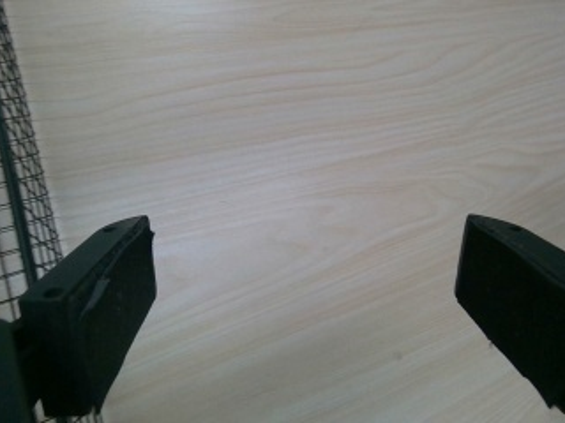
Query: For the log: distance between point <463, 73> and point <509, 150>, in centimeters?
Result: 8.1cm
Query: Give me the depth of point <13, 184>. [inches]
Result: 5.6in
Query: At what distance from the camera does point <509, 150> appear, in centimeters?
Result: 34.1cm
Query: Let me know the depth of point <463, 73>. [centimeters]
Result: 35.2cm
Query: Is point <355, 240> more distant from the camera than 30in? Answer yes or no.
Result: No
